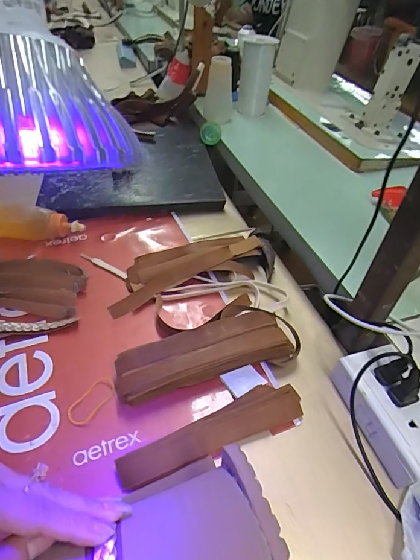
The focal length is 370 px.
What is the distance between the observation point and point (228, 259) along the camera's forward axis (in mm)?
493

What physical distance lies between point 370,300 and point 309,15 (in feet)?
2.813

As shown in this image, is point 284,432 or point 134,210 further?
point 134,210

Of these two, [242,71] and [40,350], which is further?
[242,71]

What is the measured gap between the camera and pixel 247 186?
87.8 centimetres

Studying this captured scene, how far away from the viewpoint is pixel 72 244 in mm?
548

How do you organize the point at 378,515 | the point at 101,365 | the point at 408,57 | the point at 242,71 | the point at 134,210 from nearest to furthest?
1. the point at 378,515
2. the point at 101,365
3. the point at 134,210
4. the point at 408,57
5. the point at 242,71

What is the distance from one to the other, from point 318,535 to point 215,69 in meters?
0.813

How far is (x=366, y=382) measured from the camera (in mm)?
371

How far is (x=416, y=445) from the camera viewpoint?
1.061 ft

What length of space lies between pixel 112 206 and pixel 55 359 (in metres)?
0.282

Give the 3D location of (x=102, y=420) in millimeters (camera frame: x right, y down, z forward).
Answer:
(-105, 137, 356)

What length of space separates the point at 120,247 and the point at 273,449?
34.7 cm

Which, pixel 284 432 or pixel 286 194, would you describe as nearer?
pixel 284 432

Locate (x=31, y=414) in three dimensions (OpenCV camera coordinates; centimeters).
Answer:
(-17.6, 13.2, 35.9)

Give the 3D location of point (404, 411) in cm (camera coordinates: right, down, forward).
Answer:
(18.4, 12.5, 34.6)

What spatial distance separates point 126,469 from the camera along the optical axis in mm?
315

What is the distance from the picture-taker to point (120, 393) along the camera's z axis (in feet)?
1.163

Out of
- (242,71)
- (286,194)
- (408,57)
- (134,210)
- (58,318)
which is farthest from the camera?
(286,194)

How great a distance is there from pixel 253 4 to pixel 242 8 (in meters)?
0.061

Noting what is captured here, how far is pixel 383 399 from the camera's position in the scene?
1.166 feet

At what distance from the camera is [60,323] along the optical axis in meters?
0.432

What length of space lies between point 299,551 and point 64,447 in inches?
8.62
